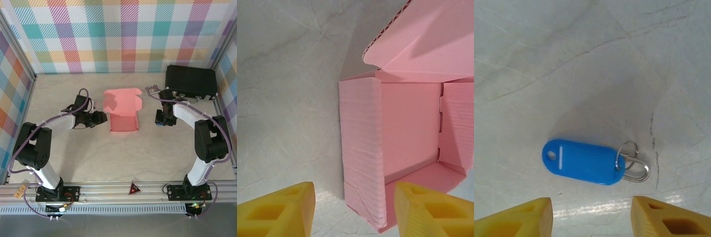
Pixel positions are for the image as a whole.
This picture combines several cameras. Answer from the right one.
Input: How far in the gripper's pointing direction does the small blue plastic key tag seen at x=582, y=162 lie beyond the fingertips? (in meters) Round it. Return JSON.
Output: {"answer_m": 0.03}
